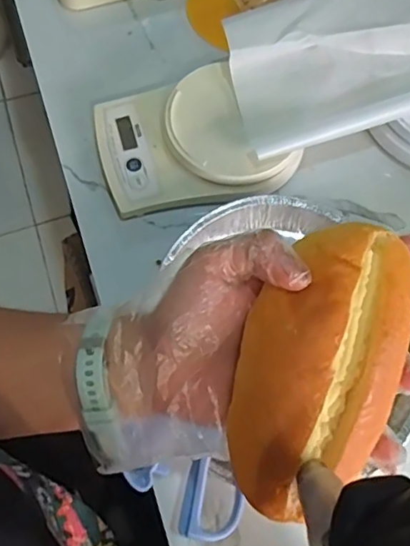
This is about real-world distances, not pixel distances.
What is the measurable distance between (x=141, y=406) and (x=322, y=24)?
1.205 feet

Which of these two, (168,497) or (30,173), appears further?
(30,173)

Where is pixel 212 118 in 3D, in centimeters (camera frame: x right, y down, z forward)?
(0.7, -14.1, 48.4)

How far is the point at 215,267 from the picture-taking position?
259 millimetres

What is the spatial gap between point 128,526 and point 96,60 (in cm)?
95.1

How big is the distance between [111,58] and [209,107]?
134 mm

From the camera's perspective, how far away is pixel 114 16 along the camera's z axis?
1.820 ft

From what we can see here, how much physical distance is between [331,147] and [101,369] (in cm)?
34.1

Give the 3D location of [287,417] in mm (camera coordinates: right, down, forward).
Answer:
(35, 61, 246)

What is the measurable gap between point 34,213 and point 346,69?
1002mm

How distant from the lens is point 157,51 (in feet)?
1.800

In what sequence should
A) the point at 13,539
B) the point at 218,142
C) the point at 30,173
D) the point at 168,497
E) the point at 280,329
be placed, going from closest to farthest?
the point at 13,539, the point at 280,329, the point at 168,497, the point at 218,142, the point at 30,173

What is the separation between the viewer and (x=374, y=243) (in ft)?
0.862

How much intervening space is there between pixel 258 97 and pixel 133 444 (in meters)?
0.322

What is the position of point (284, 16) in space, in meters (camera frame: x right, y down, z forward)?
(0.072, -0.232, 0.467)

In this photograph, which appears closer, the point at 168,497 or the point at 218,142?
the point at 168,497

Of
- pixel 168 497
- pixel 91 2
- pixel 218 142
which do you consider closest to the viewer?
pixel 168 497

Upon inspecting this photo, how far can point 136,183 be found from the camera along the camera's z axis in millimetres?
479

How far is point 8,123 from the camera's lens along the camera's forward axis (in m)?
1.381

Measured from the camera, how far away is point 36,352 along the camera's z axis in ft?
0.951

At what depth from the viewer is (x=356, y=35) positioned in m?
0.469

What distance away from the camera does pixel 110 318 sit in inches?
11.47

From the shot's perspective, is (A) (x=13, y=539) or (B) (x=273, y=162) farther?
(B) (x=273, y=162)
